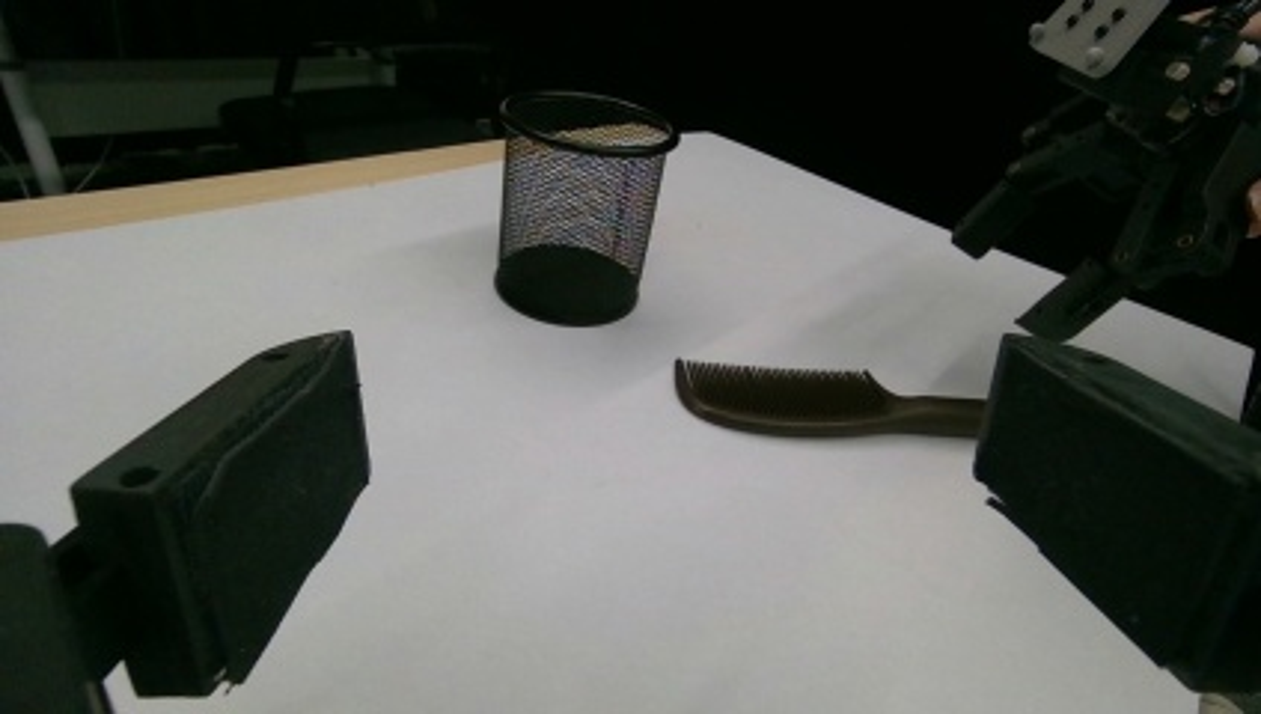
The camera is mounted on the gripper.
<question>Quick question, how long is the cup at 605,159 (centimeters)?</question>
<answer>12.9</answer>
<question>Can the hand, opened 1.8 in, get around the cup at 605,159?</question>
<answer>Nope</answer>
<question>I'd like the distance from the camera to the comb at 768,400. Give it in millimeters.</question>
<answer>316</answer>
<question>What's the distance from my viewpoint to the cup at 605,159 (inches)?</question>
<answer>11.6</answer>
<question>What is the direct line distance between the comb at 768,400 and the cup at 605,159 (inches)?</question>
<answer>5.4</answer>
